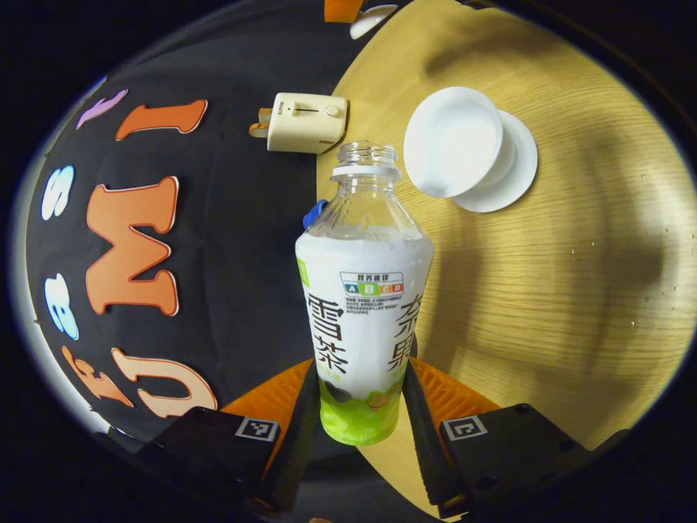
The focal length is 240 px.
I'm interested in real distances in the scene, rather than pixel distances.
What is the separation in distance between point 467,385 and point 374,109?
365 mm

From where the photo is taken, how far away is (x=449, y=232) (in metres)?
0.164

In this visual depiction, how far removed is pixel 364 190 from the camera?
3.46 inches

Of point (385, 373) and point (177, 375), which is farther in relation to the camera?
point (177, 375)

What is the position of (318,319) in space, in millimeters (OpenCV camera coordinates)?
(-13, 27, 92)

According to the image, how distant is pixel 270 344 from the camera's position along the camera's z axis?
0.470m

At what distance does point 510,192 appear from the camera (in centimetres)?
10.3

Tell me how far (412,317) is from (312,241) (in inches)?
2.06

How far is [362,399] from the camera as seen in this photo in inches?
3.88

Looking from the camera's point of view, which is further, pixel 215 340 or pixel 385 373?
pixel 215 340

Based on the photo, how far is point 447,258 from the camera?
16.8 cm

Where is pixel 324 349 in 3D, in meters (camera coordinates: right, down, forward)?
(-0.011, 0.044, 0.096)

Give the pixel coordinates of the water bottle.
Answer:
(364, 312)

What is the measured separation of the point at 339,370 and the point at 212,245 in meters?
0.423

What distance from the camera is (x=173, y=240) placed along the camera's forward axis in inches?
14.60

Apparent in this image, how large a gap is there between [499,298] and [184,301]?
51.4 centimetres

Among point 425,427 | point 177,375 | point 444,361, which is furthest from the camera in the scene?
point 177,375

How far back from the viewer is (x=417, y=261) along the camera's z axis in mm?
78
